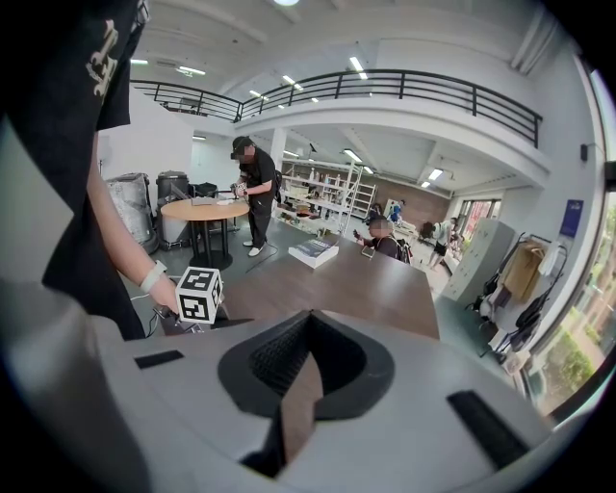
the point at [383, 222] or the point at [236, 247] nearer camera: point at [383, 222]
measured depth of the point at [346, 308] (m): 0.51
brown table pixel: [375, 289]
